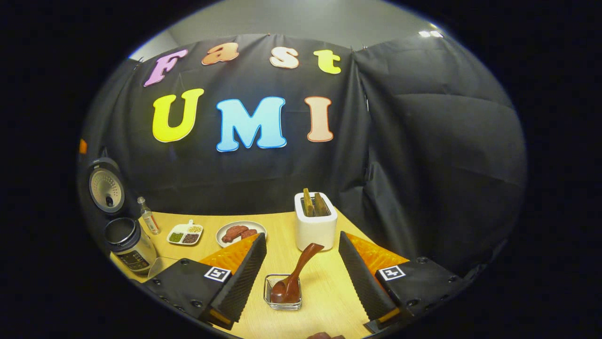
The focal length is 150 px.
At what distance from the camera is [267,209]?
0.783 metres

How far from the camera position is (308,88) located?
75.7 cm

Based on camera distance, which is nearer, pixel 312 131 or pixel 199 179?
pixel 199 179

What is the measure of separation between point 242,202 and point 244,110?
533mm

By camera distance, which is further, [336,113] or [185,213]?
[336,113]

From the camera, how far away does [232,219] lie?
62.4 cm

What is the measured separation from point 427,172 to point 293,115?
0.791 m

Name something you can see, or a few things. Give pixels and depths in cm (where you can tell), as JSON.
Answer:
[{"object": "cooker", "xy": [127, 243]}, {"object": "wooden table", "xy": [329, 301]}, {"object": "wooden spoon", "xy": [293, 279], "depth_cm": 22.4}, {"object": "wire chopstick holder", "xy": [283, 295]}, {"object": "white toaster", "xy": [315, 221], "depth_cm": 40.2}, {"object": "small bottle", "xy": [149, 221]}]

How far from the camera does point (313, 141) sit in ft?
2.701

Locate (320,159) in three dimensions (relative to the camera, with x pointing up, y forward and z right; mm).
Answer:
(88, 856, 109)

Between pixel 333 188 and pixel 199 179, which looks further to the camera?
pixel 333 188

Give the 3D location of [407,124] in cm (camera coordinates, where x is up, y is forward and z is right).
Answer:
(31.1, 64.6, 58.7)

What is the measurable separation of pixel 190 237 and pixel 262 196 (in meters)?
0.441

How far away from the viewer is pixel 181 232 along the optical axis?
43.5cm

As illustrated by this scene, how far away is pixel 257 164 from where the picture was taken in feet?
2.393

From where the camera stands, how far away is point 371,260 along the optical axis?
8.3 cm

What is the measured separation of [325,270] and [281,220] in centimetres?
34.3

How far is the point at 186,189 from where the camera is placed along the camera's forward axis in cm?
61.7
